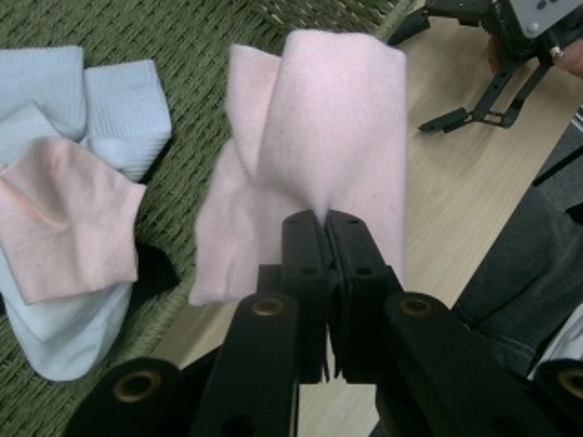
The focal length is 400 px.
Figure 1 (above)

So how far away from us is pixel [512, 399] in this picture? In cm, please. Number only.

5.1

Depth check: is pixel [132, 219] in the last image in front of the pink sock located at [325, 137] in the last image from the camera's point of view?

No

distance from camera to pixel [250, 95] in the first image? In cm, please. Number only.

14.6

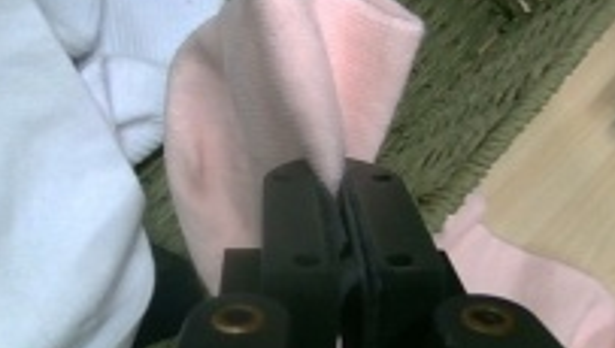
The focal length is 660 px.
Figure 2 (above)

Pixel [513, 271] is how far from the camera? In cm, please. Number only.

32.6

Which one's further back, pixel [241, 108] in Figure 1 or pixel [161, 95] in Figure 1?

pixel [161, 95] in Figure 1

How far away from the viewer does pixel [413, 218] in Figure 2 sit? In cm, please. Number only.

9.3

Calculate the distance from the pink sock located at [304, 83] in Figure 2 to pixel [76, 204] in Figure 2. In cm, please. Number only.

15.5

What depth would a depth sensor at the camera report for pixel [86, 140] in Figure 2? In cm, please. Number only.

24.1

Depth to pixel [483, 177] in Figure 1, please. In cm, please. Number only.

36.6

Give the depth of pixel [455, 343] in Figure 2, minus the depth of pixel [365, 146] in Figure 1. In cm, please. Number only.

-6.7

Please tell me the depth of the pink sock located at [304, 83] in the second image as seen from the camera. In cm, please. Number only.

11.1

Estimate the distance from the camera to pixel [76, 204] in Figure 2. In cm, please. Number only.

23.8

